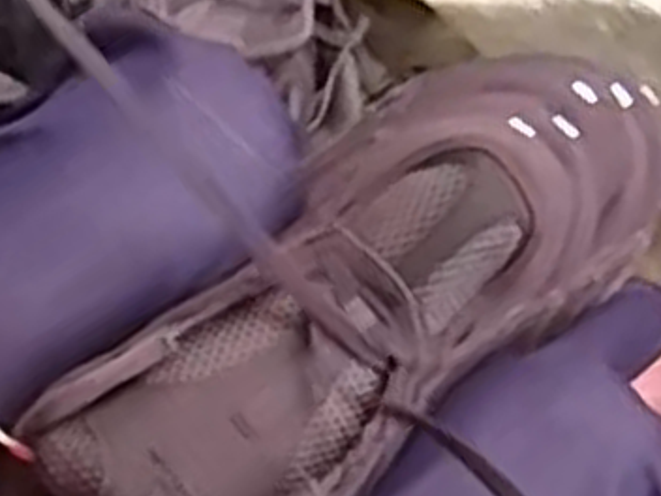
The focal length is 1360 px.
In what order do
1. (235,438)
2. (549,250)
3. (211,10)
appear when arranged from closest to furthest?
(235,438) → (549,250) → (211,10)

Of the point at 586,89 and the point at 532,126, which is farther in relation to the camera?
the point at 586,89

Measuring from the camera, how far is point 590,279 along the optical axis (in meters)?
0.59

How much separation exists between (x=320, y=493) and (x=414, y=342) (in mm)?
63

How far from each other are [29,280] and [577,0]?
0.41m

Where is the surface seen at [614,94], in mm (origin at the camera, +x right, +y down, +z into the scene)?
(118, -63, 572)

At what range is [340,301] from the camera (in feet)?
1.49

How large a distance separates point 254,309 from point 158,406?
46 mm

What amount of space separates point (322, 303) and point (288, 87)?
24.4 cm

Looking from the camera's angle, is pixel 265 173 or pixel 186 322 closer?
pixel 186 322

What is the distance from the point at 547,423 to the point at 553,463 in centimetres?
1.5

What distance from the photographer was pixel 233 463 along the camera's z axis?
43.7 cm

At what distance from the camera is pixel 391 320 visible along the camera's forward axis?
460 millimetres

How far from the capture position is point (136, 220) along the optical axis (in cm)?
45.9

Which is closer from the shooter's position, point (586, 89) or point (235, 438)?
point (235, 438)

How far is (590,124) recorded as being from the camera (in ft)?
1.74

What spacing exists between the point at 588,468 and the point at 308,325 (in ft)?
0.36

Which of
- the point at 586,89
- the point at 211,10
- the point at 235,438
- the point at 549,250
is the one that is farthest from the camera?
the point at 211,10

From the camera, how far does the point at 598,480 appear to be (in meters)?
0.46

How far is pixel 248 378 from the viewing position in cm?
44.1

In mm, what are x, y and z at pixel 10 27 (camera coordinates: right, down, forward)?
(-164, -112, 707)

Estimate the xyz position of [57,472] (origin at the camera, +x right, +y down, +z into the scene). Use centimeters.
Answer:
(-8.7, 7.2, 43.1)

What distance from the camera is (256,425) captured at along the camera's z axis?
43.9cm
